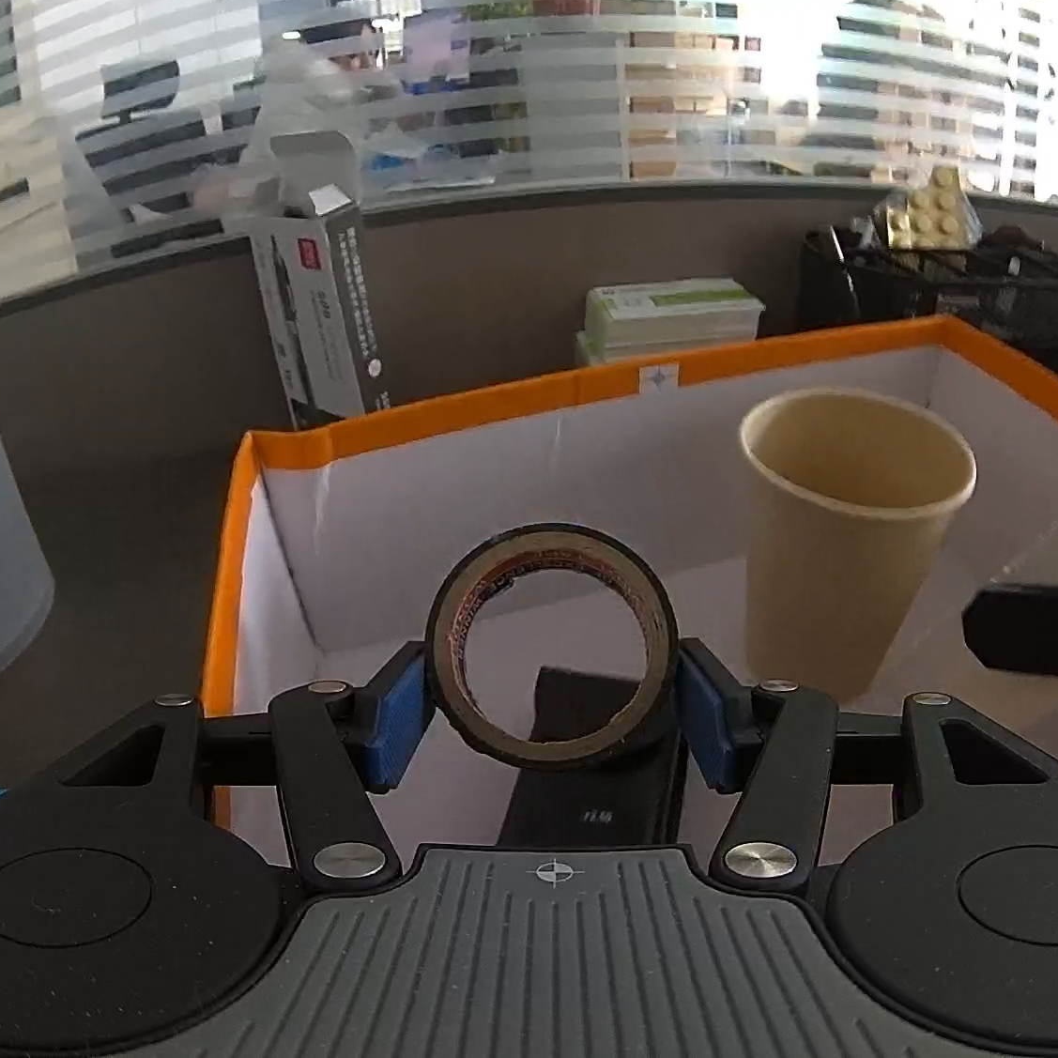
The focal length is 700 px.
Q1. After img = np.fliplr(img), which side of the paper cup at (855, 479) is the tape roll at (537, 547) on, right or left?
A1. Right

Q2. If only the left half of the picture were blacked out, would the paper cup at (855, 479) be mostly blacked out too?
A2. No

